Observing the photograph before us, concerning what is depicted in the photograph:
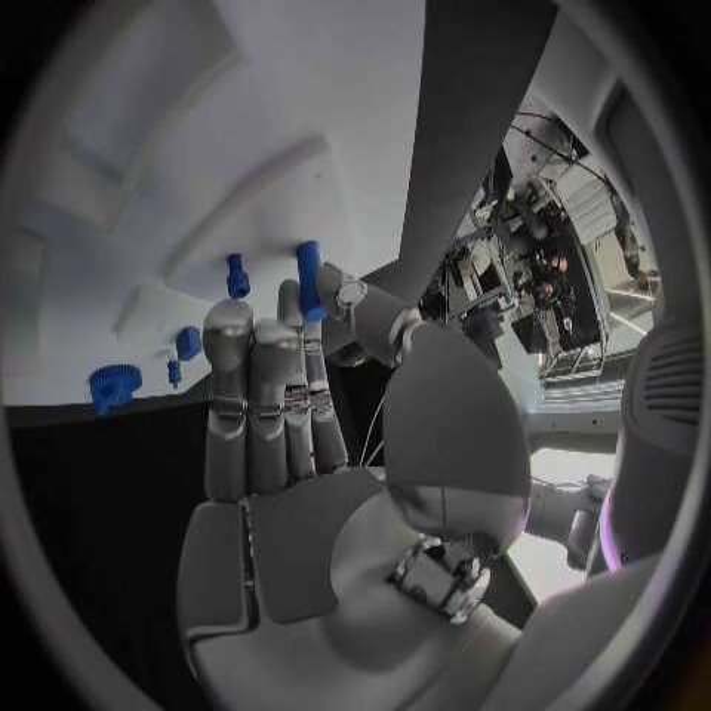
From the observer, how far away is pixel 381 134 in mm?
83

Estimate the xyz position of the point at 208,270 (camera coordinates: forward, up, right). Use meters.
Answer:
(0.105, 0.043, -0.093)

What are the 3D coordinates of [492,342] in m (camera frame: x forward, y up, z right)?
(1.181, 0.061, 0.972)

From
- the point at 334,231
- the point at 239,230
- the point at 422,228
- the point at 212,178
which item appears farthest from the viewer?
the point at 422,228

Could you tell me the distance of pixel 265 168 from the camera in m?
0.074

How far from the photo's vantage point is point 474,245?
3.620 ft

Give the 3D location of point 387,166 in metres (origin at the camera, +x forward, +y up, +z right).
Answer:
(0.105, 0.096, 0.023)

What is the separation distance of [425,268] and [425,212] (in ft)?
0.508

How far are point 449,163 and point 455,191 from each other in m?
0.041

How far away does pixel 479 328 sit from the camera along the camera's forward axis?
48.25 inches

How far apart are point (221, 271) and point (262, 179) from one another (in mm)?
61

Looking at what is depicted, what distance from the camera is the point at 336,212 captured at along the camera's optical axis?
12.4cm

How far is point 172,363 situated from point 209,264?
11.7cm

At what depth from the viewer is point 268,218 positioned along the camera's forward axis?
99 mm

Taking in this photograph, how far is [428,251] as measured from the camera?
0.839ft

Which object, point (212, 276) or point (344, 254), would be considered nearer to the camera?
point (212, 276)

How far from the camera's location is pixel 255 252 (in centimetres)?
11.7

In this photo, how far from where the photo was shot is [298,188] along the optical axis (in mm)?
92

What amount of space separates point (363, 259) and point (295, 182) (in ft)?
0.407

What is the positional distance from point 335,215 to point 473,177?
0.134 m

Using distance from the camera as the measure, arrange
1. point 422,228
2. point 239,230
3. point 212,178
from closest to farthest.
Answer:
1. point 212,178
2. point 239,230
3. point 422,228

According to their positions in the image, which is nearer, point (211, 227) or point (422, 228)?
point (211, 227)

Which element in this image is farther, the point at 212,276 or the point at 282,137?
the point at 212,276
